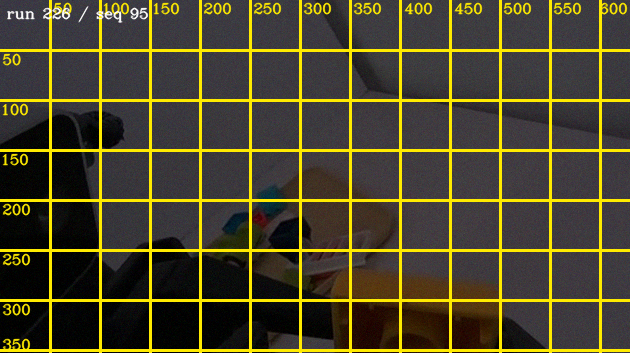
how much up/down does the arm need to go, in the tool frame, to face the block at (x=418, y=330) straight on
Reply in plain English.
0.3 inches up in the tool frame.
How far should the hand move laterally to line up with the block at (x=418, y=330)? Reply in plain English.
For the block at (x=418, y=330): 0.3 inches right.
